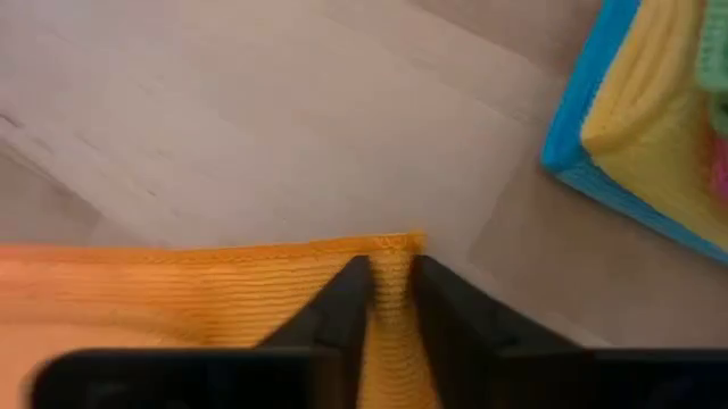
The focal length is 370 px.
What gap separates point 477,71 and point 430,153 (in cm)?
3.0

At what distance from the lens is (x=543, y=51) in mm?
115

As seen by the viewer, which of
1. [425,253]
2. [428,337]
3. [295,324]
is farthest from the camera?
[425,253]

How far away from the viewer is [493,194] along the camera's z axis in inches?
4.35

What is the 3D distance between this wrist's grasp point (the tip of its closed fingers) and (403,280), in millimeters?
8

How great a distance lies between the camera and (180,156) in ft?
0.381

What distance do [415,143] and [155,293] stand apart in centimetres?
8.7

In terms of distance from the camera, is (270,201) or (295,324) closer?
(295,324)

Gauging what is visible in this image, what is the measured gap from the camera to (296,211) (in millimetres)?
113

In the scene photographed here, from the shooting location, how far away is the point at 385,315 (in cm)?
10.0

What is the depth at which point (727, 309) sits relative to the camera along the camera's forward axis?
0.342 ft

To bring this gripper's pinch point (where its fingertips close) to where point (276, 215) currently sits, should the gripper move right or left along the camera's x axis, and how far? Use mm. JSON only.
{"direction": "left", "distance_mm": 36}

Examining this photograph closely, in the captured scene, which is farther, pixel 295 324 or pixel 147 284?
pixel 147 284

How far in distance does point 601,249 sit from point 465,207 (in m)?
0.041

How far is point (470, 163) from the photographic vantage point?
0.112 metres

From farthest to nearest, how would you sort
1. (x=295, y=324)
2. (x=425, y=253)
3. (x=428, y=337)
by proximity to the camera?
(x=425, y=253) > (x=428, y=337) > (x=295, y=324)

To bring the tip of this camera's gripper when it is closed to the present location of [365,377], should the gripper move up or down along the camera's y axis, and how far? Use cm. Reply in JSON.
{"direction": "down", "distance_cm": 2.7}

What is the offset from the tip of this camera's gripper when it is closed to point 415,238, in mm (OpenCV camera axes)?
(5, -9, -1)

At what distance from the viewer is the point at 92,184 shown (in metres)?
0.116

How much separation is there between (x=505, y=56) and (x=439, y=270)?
0.072 metres

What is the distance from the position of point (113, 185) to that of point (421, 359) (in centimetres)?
10.7

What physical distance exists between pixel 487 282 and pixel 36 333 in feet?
0.425

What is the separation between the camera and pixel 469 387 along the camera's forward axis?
66mm

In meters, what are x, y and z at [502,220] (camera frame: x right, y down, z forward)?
(0.042, 0.004, 0.110)

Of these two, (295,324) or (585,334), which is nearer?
(295,324)

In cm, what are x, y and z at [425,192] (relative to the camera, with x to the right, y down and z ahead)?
(1.9, -0.4, 11.1)

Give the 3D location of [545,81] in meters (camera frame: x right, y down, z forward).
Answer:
(0.057, -0.039, 0.114)
